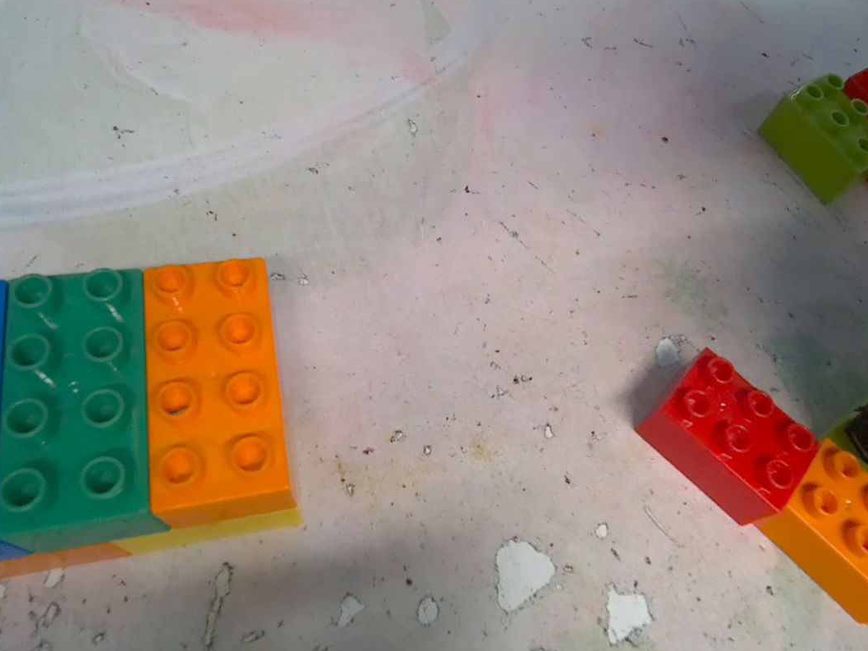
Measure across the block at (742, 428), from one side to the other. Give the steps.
Physical size ≈ 3.6 cm
Edge pixels: (695, 483), (769, 398)
Size in pixels = √((769 − 695)² + (483 − 398)²) = 113 px
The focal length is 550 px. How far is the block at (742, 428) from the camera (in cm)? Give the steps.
Depth = focal length × physical size ÷ size in pixels = 550 × 3.6 ÷ 113 = 17.5 cm
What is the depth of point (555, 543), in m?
0.178
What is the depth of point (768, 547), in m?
0.189
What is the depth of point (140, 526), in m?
0.135
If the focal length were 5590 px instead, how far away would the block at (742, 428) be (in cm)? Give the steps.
Depth = focal length × physical size ÷ size in pixels = 5590 × 3.6 ÷ 113 = 178.1 cm
